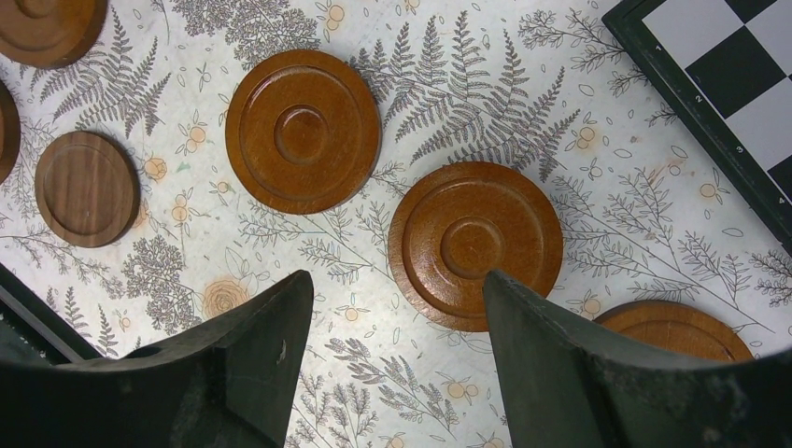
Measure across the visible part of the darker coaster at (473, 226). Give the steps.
True span ≈ 10.9 cm
Edges: (399, 286), (547, 199)
Span in pixels = sqrt((547 - 399)^2 + (286 - 199)^2) = 172 px
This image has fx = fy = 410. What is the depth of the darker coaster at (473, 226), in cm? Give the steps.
Depth = focal length * true span / span in pixels = 410 * 10.9 / 172 = 26.0 cm
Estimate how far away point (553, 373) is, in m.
0.082
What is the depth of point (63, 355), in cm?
33.4
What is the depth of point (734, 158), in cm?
21.9
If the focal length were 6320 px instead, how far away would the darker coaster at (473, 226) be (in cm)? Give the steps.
Depth = focal length * true span / span in pixels = 6320 * 10.9 / 172 = 400.5 cm
